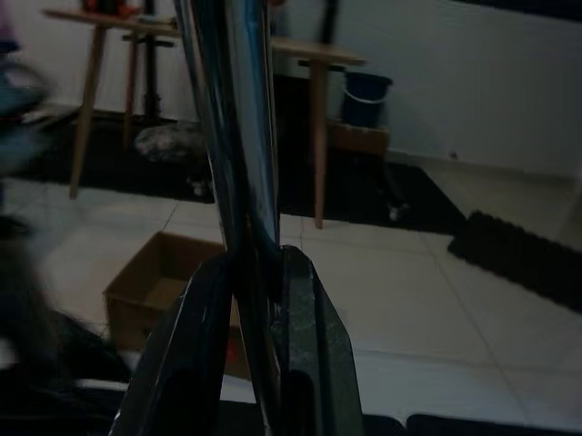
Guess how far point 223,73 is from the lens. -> approximately 0.078 metres
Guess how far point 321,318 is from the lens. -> approximately 0.075 metres
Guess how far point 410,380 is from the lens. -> approximately 0.908 metres
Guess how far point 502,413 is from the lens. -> approximately 0.869 metres
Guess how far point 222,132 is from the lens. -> approximately 0.084 metres
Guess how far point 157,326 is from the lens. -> approximately 0.077 metres
